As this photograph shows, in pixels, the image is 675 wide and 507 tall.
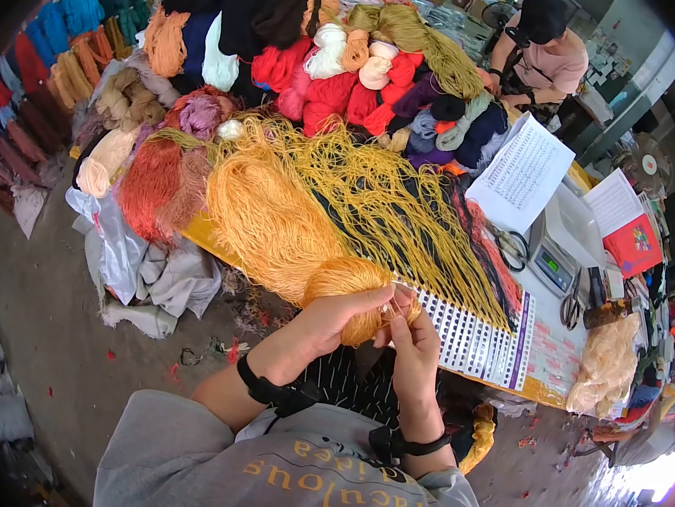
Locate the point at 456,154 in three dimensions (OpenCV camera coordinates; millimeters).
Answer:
(257, -216, 491)

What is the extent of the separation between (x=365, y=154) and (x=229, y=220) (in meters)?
0.297

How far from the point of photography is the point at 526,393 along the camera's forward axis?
442mm

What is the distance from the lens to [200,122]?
46.8 centimetres

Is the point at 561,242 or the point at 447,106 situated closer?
the point at 447,106

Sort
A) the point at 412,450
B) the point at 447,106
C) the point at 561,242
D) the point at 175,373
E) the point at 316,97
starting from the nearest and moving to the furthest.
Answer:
the point at 412,450, the point at 447,106, the point at 316,97, the point at 561,242, the point at 175,373

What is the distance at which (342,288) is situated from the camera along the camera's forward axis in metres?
0.277

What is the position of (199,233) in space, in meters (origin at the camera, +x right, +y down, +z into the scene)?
(-0.273, -0.040, 0.462)

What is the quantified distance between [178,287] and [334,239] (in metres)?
0.604

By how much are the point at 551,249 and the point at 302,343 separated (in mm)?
698

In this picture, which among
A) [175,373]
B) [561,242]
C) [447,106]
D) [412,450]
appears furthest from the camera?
[175,373]

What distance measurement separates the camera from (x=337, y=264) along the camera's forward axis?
0.978ft

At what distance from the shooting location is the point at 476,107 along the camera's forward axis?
1.334 feet

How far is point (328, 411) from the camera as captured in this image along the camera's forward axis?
412 mm

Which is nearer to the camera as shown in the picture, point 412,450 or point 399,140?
point 412,450

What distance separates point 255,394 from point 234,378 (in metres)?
0.033

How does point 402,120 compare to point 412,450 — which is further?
point 402,120

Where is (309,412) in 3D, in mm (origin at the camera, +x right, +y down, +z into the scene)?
(-50, 281, 397)

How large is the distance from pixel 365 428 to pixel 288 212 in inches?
16.51

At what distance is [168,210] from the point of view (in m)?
0.457

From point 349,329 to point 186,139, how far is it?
514mm

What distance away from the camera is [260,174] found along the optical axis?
1.556ft

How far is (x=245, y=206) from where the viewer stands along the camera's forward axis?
44.9cm
